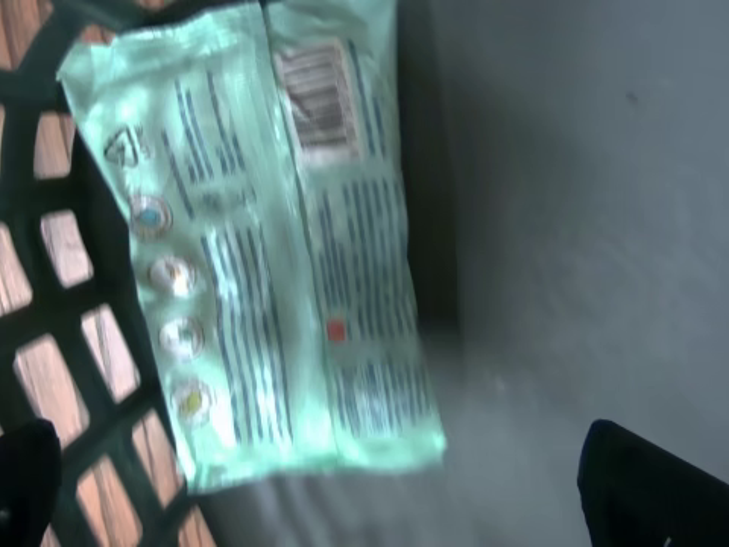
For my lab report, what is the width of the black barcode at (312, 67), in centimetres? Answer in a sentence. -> The true width of the black barcode at (312, 67) is 1.5 centimetres.
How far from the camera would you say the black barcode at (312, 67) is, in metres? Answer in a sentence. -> Looking through the camera, the black barcode at (312, 67) is about 0.116 metres away.
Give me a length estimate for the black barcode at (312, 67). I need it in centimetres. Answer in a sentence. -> Physically, the black barcode at (312, 67) is about 2.6 centimetres in length.
